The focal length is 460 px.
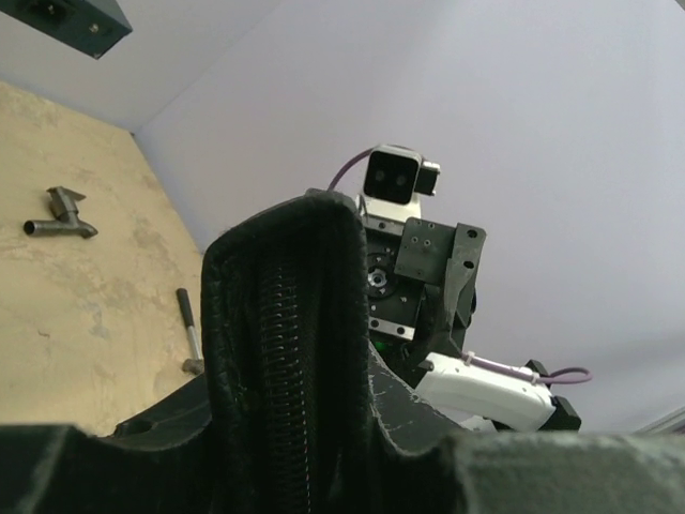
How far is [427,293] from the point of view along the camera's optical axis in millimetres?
367

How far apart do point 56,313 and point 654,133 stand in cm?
90.5

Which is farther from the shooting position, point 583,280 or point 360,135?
point 360,135

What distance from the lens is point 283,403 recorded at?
0.079 metres

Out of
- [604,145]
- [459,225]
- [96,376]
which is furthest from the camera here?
[604,145]

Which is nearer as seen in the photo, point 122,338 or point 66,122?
point 122,338

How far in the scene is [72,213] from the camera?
629mm

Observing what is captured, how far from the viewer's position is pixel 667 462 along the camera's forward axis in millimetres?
32

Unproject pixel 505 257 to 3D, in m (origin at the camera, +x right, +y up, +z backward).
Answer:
(0.283, -0.001, -0.801)

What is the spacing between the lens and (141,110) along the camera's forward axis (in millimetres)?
965

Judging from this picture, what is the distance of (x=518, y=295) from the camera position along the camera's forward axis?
2.604 feet

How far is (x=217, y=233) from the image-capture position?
0.952 m

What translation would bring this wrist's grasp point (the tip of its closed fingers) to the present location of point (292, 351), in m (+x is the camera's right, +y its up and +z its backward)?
(0.002, 0.009, 0.068)

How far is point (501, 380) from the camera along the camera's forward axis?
509 millimetres

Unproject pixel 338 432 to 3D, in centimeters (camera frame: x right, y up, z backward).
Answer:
(-0.1, -3.1, -8.1)

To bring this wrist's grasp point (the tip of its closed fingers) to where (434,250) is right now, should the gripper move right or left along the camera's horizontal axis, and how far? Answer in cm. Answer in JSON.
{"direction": "right", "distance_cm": 8.1}

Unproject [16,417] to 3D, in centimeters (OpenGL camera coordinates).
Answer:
(-30.7, -15.0, -42.2)

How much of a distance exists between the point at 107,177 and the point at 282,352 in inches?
33.18

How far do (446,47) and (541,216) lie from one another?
0.348 m

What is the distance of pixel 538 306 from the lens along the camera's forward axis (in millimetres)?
785

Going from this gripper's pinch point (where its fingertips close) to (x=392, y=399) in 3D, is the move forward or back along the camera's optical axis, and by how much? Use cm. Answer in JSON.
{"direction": "back", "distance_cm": 6.2}

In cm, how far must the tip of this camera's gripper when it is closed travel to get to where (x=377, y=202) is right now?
25.5

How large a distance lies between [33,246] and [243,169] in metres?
0.452

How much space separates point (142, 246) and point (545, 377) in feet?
2.104

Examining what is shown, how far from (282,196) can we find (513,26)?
51.8cm

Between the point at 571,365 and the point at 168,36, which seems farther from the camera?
the point at 168,36

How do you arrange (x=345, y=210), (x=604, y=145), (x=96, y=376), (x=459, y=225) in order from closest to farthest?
(x=345, y=210) < (x=459, y=225) < (x=96, y=376) < (x=604, y=145)
